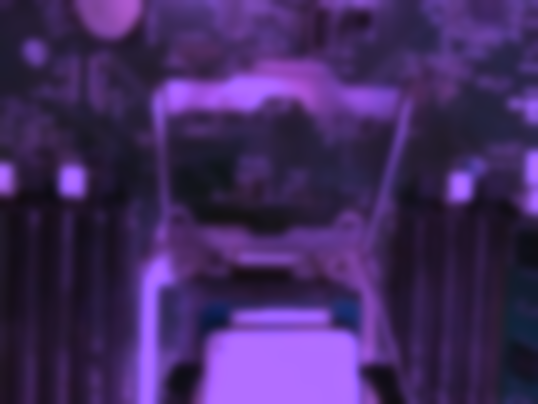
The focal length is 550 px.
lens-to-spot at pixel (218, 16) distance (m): 0.173
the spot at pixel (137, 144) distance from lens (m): 0.174
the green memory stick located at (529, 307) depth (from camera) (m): 0.170
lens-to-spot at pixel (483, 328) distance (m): 0.186
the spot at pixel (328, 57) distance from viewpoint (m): 0.178
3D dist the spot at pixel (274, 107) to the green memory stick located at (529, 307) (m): 0.099
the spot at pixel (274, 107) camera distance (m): 0.177
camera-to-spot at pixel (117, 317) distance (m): 0.175
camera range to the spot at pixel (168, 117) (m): 0.176
